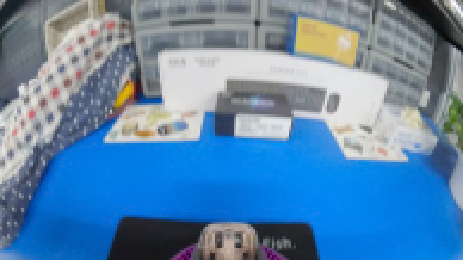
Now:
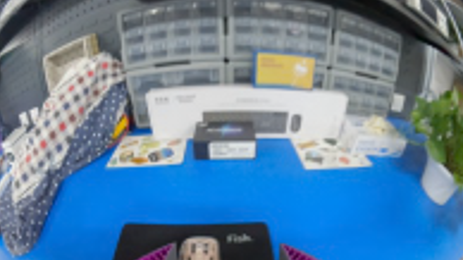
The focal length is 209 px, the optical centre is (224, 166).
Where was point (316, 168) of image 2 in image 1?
[356, 156]
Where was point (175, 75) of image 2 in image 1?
[195, 35]
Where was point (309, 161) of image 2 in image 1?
[347, 147]
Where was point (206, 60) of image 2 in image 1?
[233, 21]
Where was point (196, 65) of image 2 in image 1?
[221, 26]
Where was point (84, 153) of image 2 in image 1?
[79, 125]
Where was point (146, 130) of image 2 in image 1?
[156, 99]
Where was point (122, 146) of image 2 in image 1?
[126, 117]
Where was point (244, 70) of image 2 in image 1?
[277, 37]
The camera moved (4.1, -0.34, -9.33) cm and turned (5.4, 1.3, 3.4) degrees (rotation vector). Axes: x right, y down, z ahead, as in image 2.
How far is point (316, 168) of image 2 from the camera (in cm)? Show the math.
In image 1: (356, 156)
Lens distortion: too large to triangulate
Depth by eye ≈ 46.0 cm
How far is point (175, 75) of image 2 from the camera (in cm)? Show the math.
In image 1: (195, 35)
Lens distortion: too large to triangulate
Depth by eye ≈ 51.7 cm
